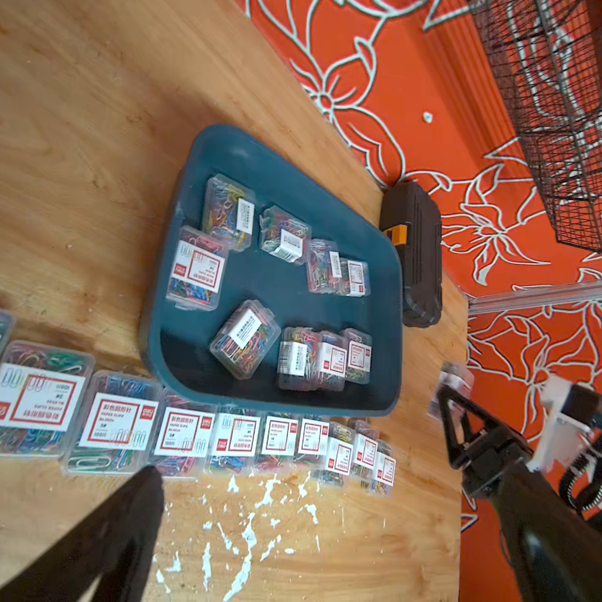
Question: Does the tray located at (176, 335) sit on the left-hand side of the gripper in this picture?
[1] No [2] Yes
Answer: 2

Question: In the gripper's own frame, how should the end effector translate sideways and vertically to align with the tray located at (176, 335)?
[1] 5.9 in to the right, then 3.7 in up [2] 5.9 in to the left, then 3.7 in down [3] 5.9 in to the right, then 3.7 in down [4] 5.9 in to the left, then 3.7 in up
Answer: 2

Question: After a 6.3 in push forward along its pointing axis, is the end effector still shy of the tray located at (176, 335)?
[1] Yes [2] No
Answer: 1

